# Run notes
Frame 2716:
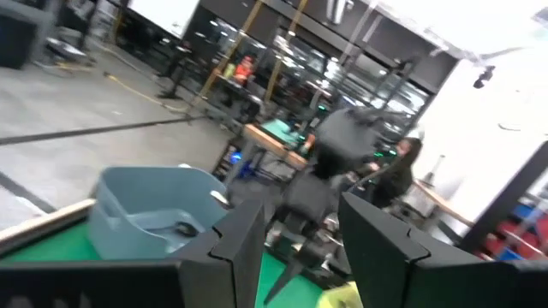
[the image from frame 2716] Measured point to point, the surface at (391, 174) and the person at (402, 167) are 0.1 m apart.
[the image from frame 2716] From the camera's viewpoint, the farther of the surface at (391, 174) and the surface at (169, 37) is the surface at (169, 37).
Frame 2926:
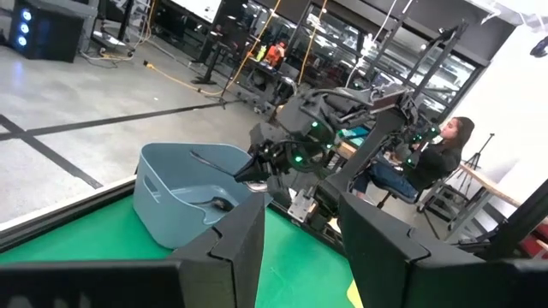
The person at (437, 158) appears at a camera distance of 2.0 m.
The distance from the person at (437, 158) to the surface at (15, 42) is 3.6 m.
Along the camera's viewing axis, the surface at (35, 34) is 2.4 m out.
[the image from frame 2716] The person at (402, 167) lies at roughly 2.1 m from the camera.
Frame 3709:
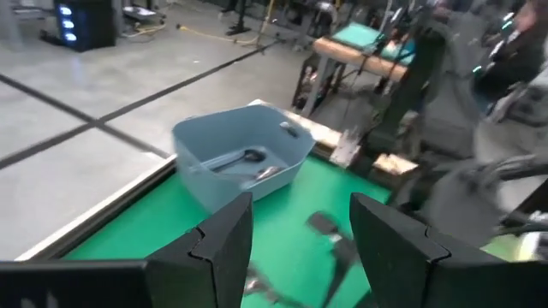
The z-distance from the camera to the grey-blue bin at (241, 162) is 0.7 m.
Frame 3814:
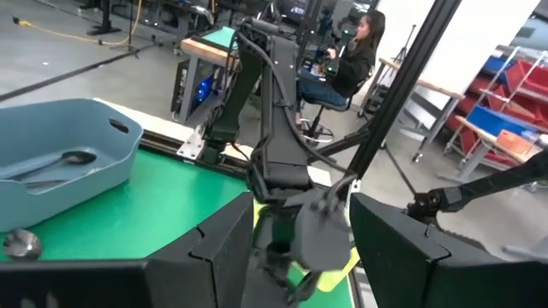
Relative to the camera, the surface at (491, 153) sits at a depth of 3.6 m.
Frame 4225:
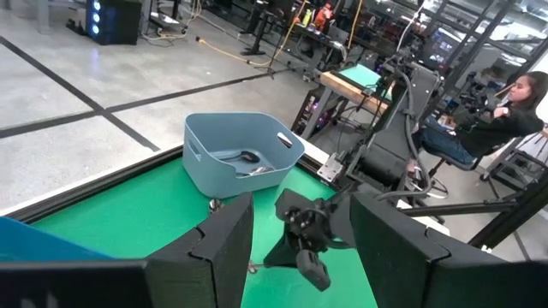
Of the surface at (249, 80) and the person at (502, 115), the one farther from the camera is the surface at (249, 80).
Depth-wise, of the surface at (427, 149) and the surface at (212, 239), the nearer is the surface at (212, 239).
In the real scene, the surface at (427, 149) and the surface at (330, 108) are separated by 0.9 m, point to point.
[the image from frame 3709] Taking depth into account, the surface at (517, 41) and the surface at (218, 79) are 2.4 m apart.
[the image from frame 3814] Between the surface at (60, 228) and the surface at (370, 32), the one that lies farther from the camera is the surface at (370, 32).
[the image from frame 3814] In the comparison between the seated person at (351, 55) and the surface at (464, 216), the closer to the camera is the seated person at (351, 55).
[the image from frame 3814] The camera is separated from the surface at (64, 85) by 2.3 m.
